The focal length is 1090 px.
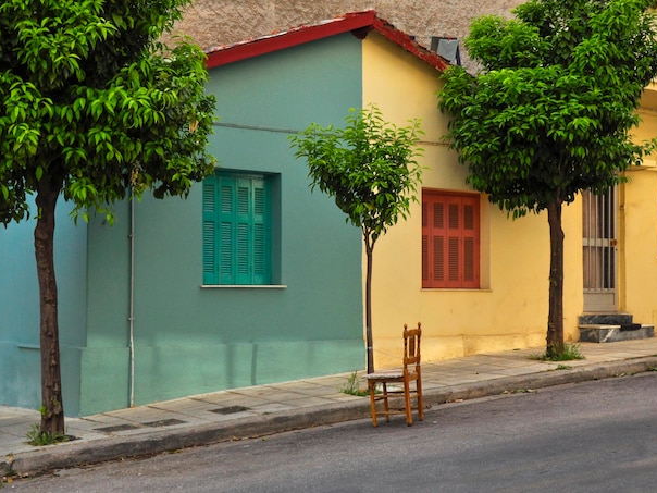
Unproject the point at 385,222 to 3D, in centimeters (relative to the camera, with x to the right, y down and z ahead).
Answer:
(63, -26, 1202)

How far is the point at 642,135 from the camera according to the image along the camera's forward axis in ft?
58.1

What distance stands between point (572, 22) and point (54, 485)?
28.8ft

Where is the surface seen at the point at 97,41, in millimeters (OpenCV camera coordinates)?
(-2038, -1803, 9662)

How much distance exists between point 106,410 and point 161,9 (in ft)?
14.5

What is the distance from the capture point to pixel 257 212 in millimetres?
13487

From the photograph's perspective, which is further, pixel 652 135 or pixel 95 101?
pixel 652 135

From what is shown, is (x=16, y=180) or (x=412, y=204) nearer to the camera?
(x=16, y=180)

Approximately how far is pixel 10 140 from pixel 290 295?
5.05 meters

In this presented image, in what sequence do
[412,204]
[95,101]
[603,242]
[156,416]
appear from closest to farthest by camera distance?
[95,101], [156,416], [412,204], [603,242]

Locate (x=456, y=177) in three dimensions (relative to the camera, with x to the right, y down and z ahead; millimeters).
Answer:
(1774, -951, 15190)

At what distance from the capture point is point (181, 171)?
10387 millimetres

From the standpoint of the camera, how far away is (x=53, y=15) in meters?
9.44

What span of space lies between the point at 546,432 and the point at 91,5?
5.47 m

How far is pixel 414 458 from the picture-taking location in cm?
889

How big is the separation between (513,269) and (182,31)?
20.7 feet

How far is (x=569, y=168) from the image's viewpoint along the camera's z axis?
46.7 feet

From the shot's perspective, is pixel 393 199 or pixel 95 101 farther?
pixel 393 199

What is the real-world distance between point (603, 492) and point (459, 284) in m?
8.11

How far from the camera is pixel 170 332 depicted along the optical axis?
12.5 m

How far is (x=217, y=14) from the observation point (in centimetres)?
1741

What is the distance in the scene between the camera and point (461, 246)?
15487 millimetres

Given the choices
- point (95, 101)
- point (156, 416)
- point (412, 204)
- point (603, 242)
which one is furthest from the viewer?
point (603, 242)
